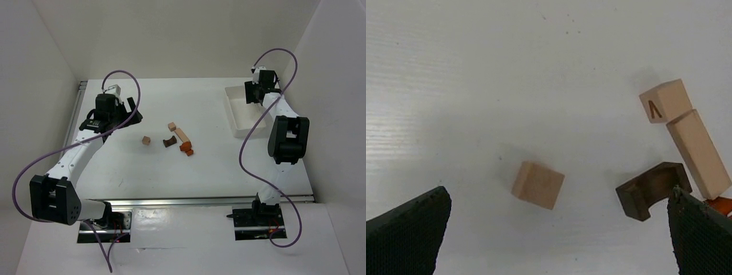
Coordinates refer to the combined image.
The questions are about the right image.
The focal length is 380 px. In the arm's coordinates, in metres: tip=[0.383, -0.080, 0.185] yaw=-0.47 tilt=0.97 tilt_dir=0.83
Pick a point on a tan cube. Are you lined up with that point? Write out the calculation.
Tan cube: at (538, 185)
Where the gripper would land if lowered straight down: (487, 178)
Gap right in the image ≈ 0.034 m
Gap up in the image ≈ -0.005 m
Image right, in the arm's axes = (cos(yaw), sin(yaw)) = (cos(-0.47), sin(-0.47)) = (0.892, -0.453)
Image up, in the arm's axes = (-sin(yaw), cos(yaw)) = (0.453, 0.892)
Move = gap right × image right + gap up × image up = 0.034 × (0.892, -0.453) + (-0.005) × (0.453, 0.892) = (0.028, -0.020) m
Goal = tip + move = (0.383, -0.080) + (0.028, -0.020) = (0.411, -0.100) m
Length of the move = √(0.028² + (-0.020)²) = 0.034 m
Lined up (within 0.02 m)? 0.034 ≥ 0.02, so no
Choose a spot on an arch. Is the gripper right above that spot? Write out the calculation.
Arch: at (651, 191)
Where the gripper would land if lowered straight down: (487, 178)
Gap right in the image ≈ 0.145 m
Gap up in the image ≈ -0.012 m
Image right, in the arm's axes = (cos(yaw), sin(yaw)) = (cos(-0.47), sin(-0.47)) = (0.892, -0.453)
Image up, in the arm's axes = (-sin(yaw), cos(yaw)) = (0.453, 0.892)
Move = gap right × image right + gap up × image up = 0.145 × (0.892, -0.453) + (-0.012) × (0.453, 0.892) = (0.124, -0.076) m
Goal = tip + move = (0.383, -0.080) + (0.124, -0.076) = (0.507, -0.156) m
Length of the move = √(0.124² + (-0.076)²) = 0.145 m
Lined up (within 0.02 m)? 0.145 ≥ 0.02, so no
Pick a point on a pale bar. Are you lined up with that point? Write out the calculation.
Pale bar: at (698, 153)
Where the gripper would land if lowered straight down: (487, 178)
Gap right in the image ≈ 0.198 m
Gap up in the image ≈ 0.023 m
Image right, in the arm's axes = (cos(yaw), sin(yaw)) = (cos(-0.47), sin(-0.47)) = (0.892, -0.453)
Image up, in the arm's axes = (-sin(yaw), cos(yaw)) = (0.453, 0.892)
Move = gap right × image right + gap up × image up = 0.198 × (0.892, -0.453) + 0.023 × (0.453, 0.892) = (0.187, -0.069) m
Goal = tip + move = (0.383, -0.080) + (0.187, -0.069) = (0.570, -0.149) m
Length of the move = √(0.187² + (-0.069)²) = 0.199 m
Lined up (within 0.02 m)? 0.199 ≥ 0.02, so no
